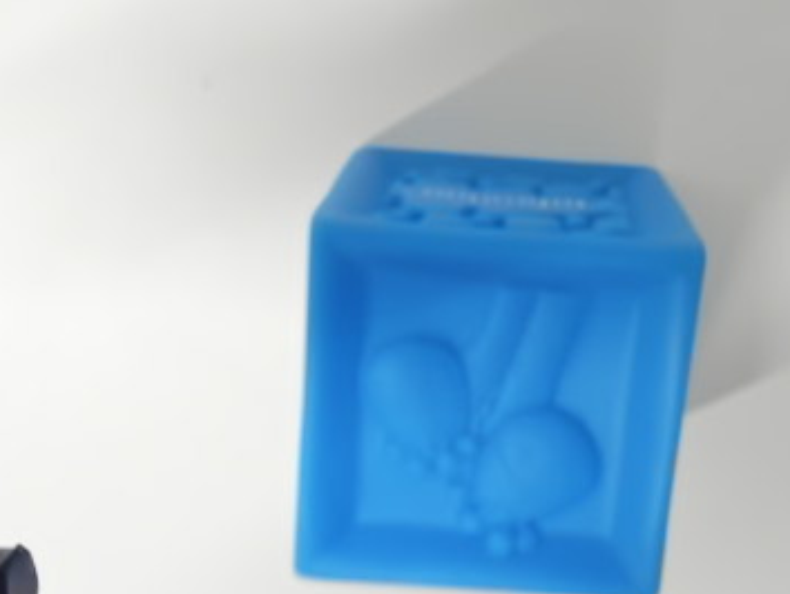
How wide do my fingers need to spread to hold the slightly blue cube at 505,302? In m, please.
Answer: Roughly 0.052 m.
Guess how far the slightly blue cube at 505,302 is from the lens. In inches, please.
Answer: Roughly 6.1 in.
